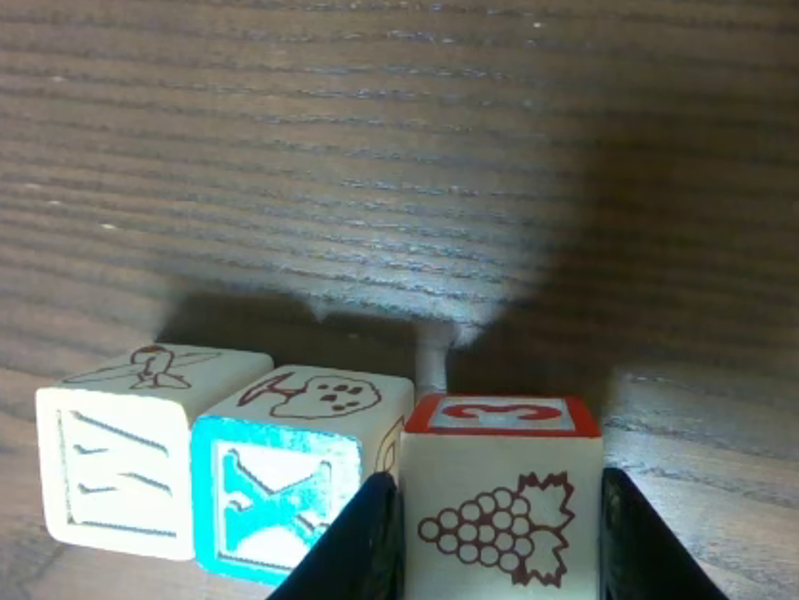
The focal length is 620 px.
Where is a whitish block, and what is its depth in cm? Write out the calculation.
Pixel: (501, 453)
Edges: (407, 520), (598, 520)
Size in pixels = 598 - 407 = 191 px
Actual size ≈ 2.7 cm
Distance from the camera = focal length · actual size / size in pixels = 620 · 2.7 / 191 = 8.8 cm
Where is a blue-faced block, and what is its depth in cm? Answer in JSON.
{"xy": [299, 436], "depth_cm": 10.0}
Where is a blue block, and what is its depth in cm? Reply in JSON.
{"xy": [274, 472], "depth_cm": 10.2}
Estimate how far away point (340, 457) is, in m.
0.100
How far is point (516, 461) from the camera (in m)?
0.088
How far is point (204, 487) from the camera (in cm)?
10.4
